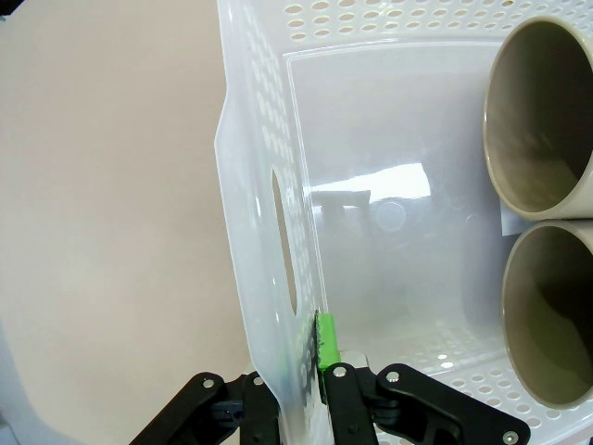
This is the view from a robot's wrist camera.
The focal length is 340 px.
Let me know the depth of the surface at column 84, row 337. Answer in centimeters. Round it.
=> approximately 26 cm
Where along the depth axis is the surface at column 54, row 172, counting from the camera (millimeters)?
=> approximately 255 mm
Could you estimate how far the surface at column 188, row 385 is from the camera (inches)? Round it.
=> approximately 4 in
